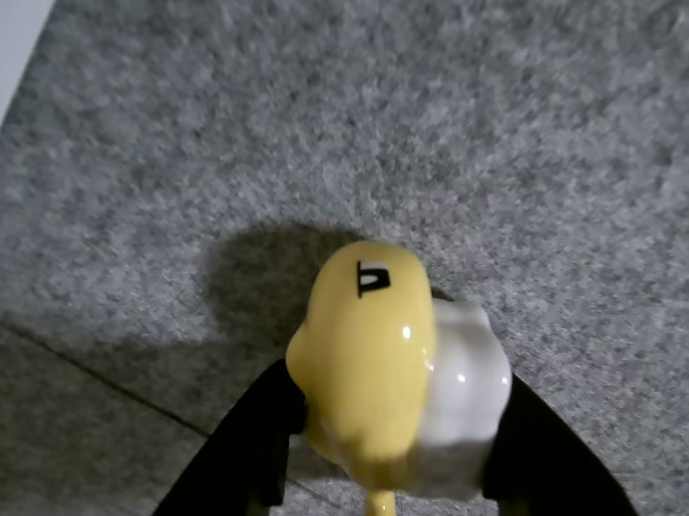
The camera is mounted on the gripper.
Need the farther of the egg sushi seen at (379, 367) and the point at (352, 9) from the camera.
the point at (352, 9)
depth of the point at (95, 73)
I need it in inches.
about 4.0 in
Can you measure the point at (27, 104) to the egg sushi seen at (379, 367), in inches?
about 6.2 in
Based on this photo, what's the distance between the point at (95, 73) and the point at (259, 263), in inches?
about 3.6 in
Tell me how far into the scene the point at (268, 45) sits, measured from the camera. I need it in inches.
about 4.0 in
how far apart the point at (268, 45) and the point at (360, 19)
I need it in inches.
about 1.3 in
distance the point at (285, 36) and the point at (352, 9)
I need it in inches.
about 1.0 in
The point at (259, 263) — depth, in inches?
about 4.8 in
